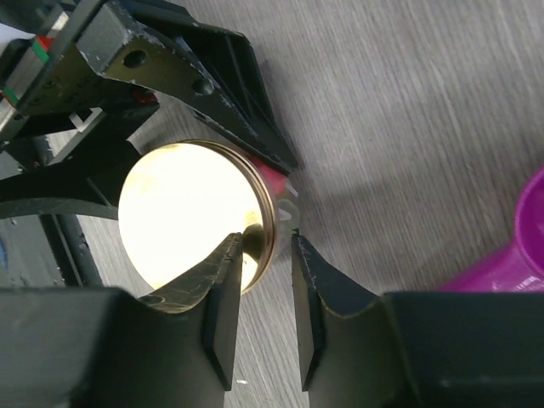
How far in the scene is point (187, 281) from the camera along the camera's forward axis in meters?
0.090

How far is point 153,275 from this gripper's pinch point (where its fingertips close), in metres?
0.065

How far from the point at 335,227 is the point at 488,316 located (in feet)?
0.578

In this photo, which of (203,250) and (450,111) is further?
(450,111)

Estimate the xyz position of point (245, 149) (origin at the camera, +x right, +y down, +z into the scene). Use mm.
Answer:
(-14, -28, 170)

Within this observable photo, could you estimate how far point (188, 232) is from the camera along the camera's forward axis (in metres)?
0.159

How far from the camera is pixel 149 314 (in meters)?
0.042

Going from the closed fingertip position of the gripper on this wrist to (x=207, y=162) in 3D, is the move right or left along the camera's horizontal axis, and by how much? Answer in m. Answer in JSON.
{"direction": "left", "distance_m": 0.027}

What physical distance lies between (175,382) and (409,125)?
176mm

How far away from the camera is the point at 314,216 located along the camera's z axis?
0.692 feet

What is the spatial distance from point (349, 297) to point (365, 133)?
0.445 feet

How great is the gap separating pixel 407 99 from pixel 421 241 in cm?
8.2

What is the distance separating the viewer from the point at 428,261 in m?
0.194

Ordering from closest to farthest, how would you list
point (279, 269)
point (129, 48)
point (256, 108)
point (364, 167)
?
1. point (129, 48)
2. point (256, 108)
3. point (364, 167)
4. point (279, 269)

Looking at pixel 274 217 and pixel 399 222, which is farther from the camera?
pixel 399 222

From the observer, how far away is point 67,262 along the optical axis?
29.9cm

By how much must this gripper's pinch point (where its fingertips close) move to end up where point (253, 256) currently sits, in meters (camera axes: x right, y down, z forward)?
(-0.006, 0.006, 0.001)

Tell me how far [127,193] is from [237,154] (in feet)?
0.199

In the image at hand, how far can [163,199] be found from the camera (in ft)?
0.527

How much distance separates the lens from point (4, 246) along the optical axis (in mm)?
304

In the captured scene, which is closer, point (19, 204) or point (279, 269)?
point (19, 204)

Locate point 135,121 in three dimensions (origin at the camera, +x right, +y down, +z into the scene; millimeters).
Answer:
(-84, -50, 202)

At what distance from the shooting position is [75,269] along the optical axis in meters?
0.304

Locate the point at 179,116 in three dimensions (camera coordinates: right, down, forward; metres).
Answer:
(-0.064, -0.060, 0.229)

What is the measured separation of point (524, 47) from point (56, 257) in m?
0.364

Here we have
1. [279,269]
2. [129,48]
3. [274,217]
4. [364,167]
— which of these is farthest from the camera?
[279,269]

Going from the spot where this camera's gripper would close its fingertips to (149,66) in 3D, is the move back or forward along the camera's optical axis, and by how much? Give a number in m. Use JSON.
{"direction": "back", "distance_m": 0.037}
